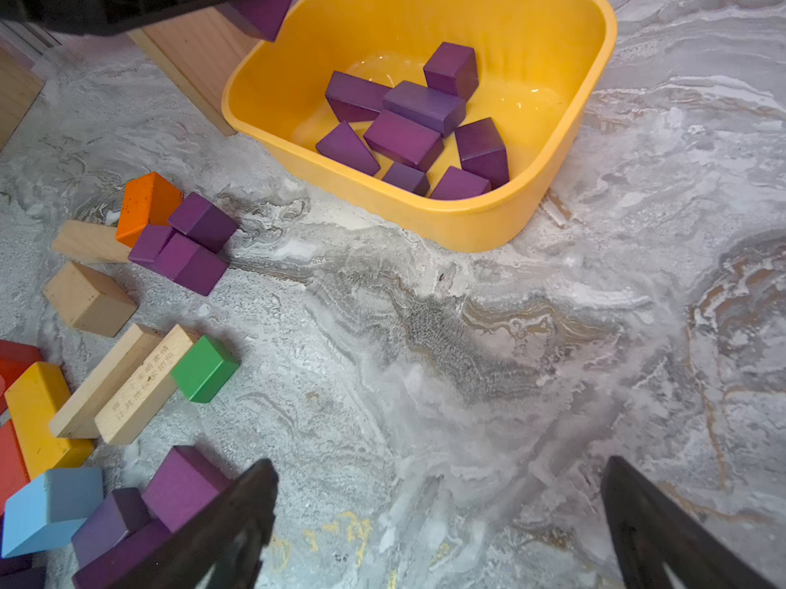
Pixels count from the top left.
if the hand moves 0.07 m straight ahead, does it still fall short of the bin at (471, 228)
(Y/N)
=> Y
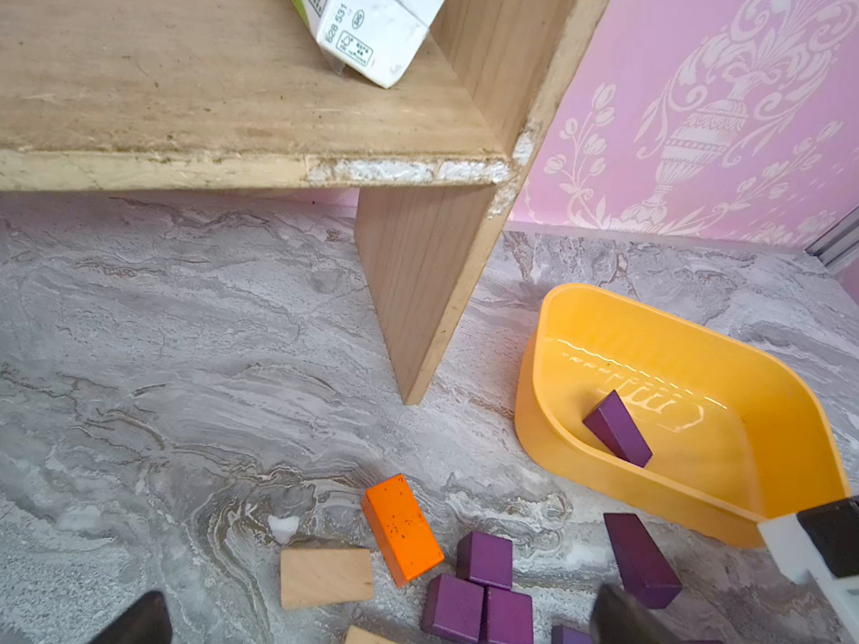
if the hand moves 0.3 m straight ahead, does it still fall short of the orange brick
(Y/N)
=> N
